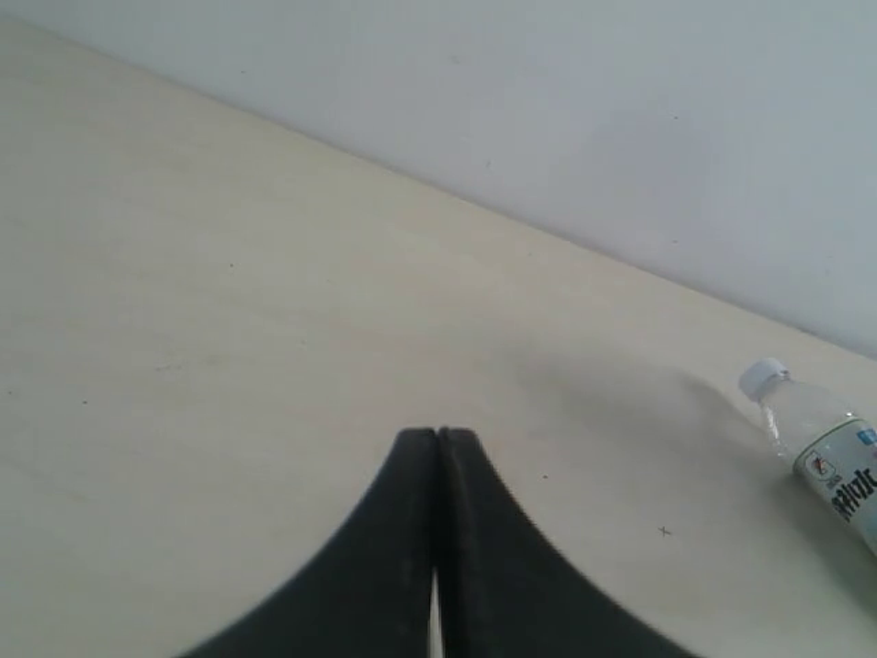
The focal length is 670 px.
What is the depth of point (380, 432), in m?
0.389
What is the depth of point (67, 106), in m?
0.516
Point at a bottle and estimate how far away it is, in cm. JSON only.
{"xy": [829, 459], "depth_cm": 53.5}
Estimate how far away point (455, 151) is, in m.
0.695
